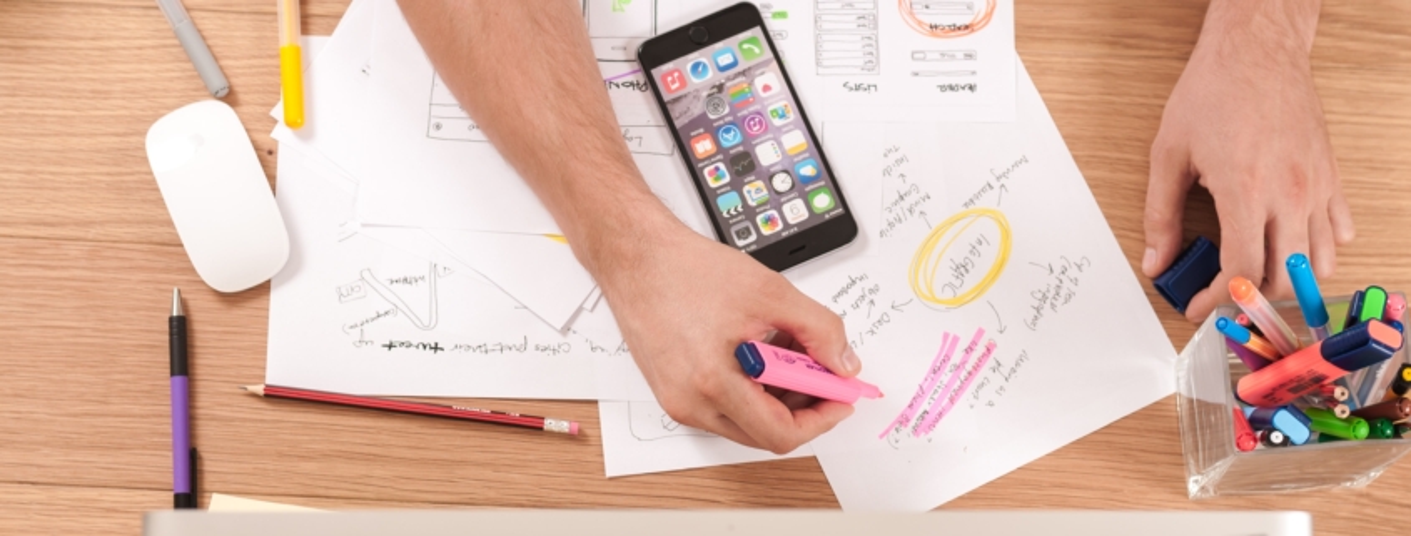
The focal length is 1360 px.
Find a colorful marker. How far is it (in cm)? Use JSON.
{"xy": [1319, 364], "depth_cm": 65.1}
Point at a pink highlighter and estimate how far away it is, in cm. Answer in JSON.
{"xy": [799, 373], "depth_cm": 70.2}
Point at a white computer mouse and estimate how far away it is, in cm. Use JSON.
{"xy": [217, 196], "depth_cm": 78.2}
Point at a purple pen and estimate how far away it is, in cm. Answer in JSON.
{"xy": [181, 411], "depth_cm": 75.7}
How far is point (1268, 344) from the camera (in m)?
0.69
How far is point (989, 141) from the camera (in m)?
0.80
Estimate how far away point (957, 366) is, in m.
0.77
